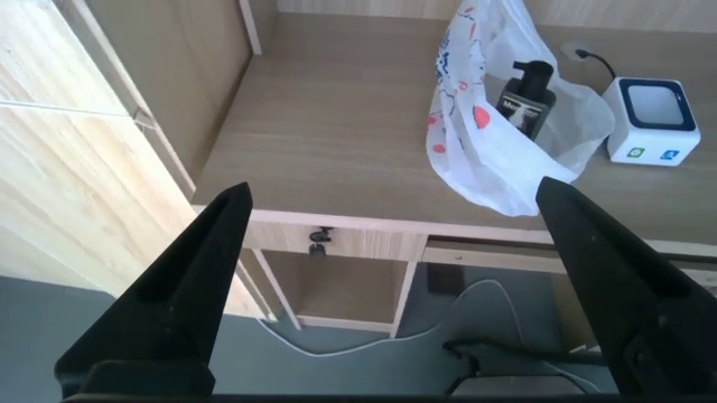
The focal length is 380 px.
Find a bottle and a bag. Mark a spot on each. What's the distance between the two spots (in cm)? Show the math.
Bottle: at (527, 102), depth ~ 44.3 cm
Bag: at (491, 163), depth ~ 44.0 cm
Offset in the image plane ~ 8.7 cm
Depth offset = 44.3 - 44.0 = 0.3 cm
Straight-line distance = sqrt(offset in the image plane**2 + depth offset**2) = sqrt(8.7**2 + 0.3**2) = 8.7 cm
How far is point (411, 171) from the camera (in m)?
0.503
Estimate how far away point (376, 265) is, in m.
1.065
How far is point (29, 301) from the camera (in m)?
1.130
